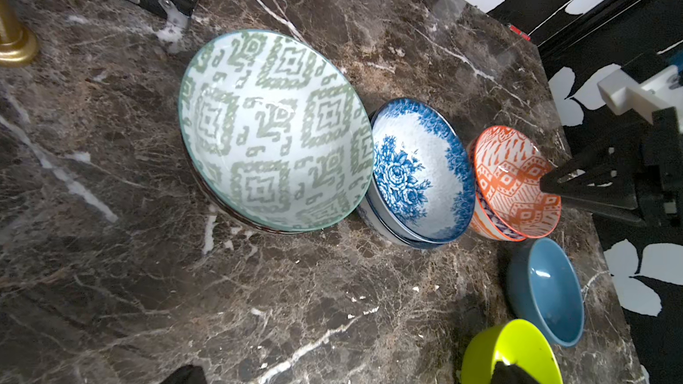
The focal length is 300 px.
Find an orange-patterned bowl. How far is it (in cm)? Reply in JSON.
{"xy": [510, 165], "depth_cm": 32.3}
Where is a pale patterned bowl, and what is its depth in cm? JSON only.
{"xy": [274, 123], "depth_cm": 21.7}
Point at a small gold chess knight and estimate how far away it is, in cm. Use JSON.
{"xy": [1, 40], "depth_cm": 15.9}
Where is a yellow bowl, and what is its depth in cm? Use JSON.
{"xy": [516, 344], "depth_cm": 29.8}
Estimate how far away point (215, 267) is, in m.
0.202
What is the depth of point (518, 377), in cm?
8.4
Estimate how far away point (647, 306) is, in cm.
56.9
